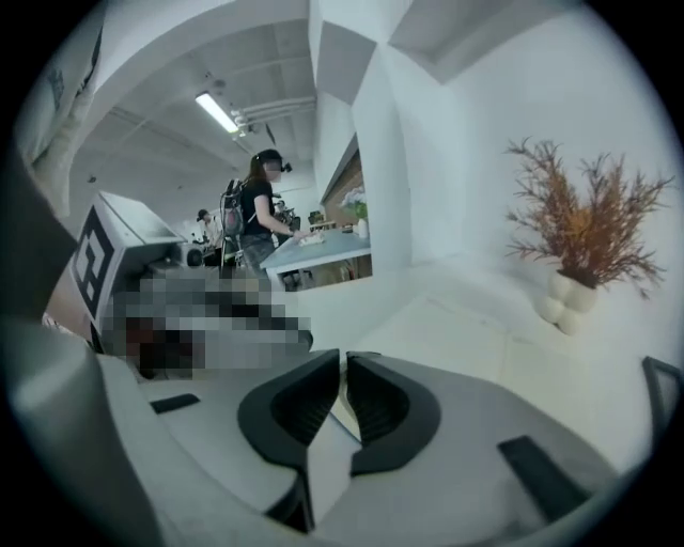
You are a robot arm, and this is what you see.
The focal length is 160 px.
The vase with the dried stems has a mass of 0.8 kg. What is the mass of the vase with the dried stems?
The vase with the dried stems has a mass of 0.8 kg.

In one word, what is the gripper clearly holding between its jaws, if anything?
Unclear

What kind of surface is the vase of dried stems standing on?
A white tabletop

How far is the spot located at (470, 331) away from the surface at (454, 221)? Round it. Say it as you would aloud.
Thirty-eight centimetres.

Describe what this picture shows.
A fisheye view over a gripper's black jaws shows a pale surface with reddish-brown dried stems in a rounded white vase, while a person wearing a cap and a backpack stands at a table in the background of a white room.

